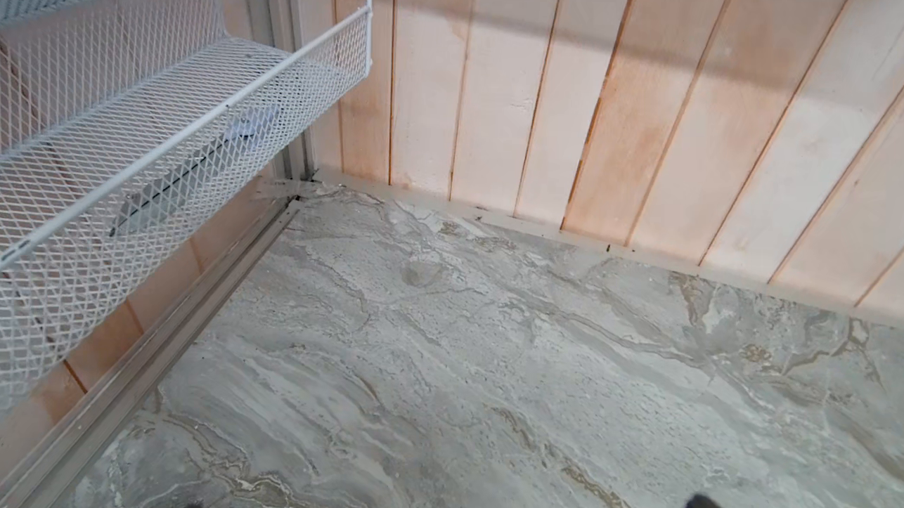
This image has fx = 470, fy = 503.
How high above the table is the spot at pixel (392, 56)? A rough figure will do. 11 cm.
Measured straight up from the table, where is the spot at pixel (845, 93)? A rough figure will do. 15 cm.
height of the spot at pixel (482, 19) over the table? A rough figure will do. 15 cm.
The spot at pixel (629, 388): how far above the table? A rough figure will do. 0 cm.
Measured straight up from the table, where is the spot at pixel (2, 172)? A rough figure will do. 14 cm.
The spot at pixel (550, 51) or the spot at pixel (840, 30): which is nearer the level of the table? The spot at pixel (550, 51).
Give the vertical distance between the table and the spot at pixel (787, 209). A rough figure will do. 5 cm.
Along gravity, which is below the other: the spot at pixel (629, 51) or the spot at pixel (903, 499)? The spot at pixel (903, 499).
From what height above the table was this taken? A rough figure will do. 28 cm.
